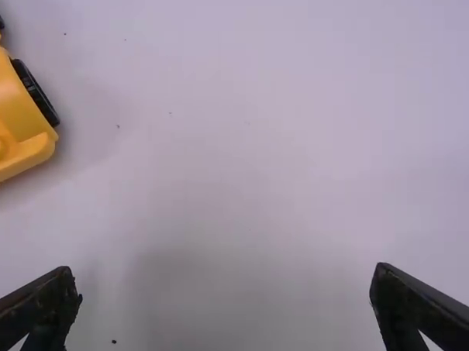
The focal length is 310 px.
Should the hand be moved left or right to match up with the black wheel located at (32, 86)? left
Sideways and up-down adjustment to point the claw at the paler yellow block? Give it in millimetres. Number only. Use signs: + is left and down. [+68, -40]
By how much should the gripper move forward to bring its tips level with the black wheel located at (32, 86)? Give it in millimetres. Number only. 31
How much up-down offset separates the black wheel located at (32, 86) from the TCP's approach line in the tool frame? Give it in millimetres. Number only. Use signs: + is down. -54
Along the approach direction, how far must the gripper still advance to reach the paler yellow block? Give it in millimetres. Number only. 22
